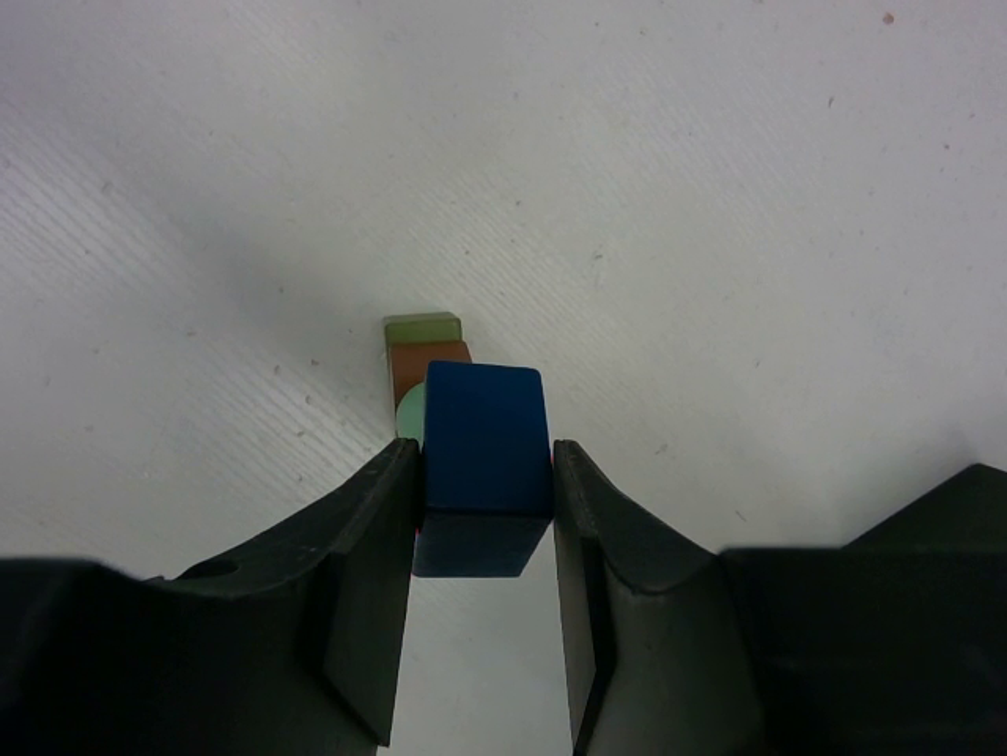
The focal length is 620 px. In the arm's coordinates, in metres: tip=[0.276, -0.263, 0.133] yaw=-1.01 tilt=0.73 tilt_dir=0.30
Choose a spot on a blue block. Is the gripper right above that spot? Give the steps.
Blue block: pixel (485, 413)
Where the gripper would land: (479, 484)
Error right in the image ≈ 0.002 m
Error up in the image ≈ 0.018 m
Image right, in the arm's axes = (cos(yaw), sin(yaw)) = (cos(-1.01), sin(-1.01)) = (0.532, -0.847)
Image up, in the arm's axes = (-sin(yaw), cos(yaw)) = (0.847, 0.532)
Move = error right * image right + error up * image up = 0.002 * (0.532, -0.847) + 0.018 * (0.847, 0.532) = (0.016, 0.008) m
Target = tip + move = (0.276, -0.263) + (0.016, 0.008) = (0.292, -0.255) m
Length of the move = sqrt(0.016^2 + 0.008^2) = 0.018 m
Lined up (within 0.02 m)? 0.018 < 0.02, so yes
